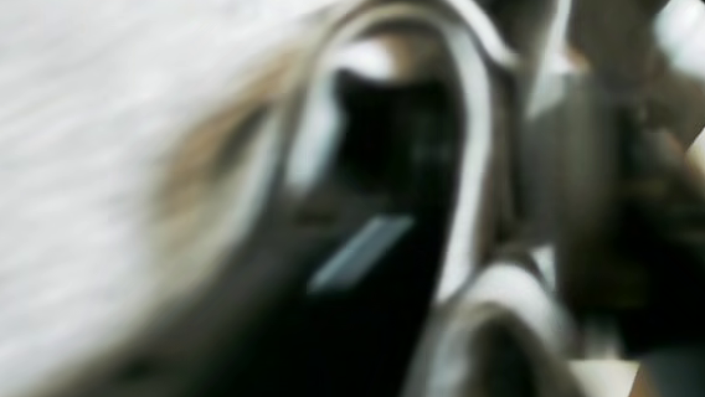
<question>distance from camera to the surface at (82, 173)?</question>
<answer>15 cm</answer>
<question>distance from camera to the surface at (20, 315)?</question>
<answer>15 cm</answer>
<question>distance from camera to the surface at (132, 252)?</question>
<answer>16 cm</answer>
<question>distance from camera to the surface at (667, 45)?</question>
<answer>27 cm</answer>
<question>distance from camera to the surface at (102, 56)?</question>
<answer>15 cm</answer>
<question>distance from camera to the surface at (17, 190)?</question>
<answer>14 cm</answer>
